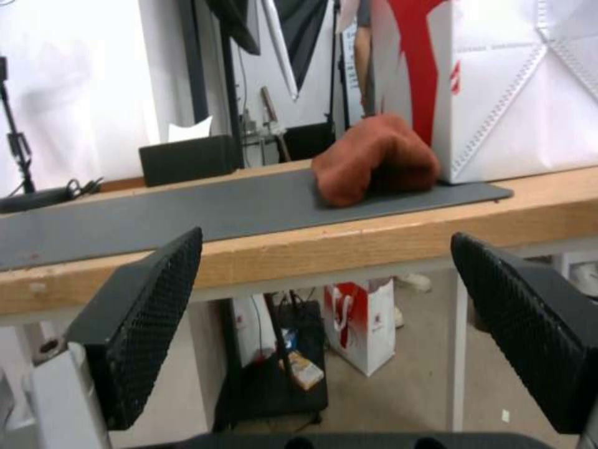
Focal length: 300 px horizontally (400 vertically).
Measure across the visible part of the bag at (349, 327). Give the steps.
Real size ≈ 32.9 cm
Edges: (325, 328), (394, 326)
Size in the image = √((394 − 325)² + (328 − 326)²) = 69 px
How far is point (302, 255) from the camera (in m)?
0.238
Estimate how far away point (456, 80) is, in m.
0.298
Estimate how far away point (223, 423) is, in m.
1.104
